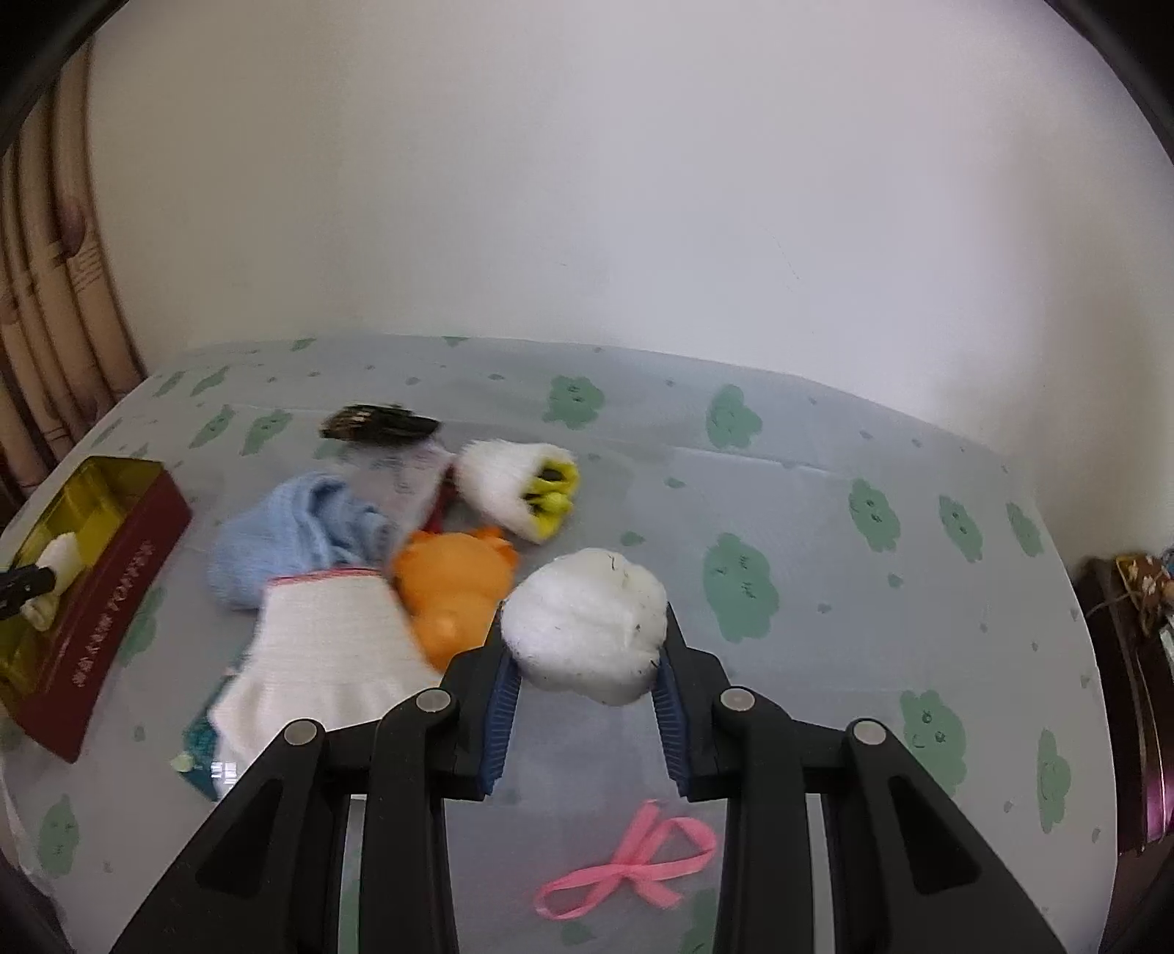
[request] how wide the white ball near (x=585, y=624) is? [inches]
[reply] Approx. 1.4 in.
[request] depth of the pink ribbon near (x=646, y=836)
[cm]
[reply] Approx. 13.5 cm.
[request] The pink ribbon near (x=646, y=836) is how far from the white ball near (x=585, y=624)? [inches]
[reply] Approx. 4.5 in.
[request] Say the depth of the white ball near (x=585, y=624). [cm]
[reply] Approx. 8.9 cm.
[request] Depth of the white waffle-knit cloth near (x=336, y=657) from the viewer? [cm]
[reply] Approx. 12.4 cm.
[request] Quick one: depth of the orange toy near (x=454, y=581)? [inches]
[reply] Approx. 6.9 in.
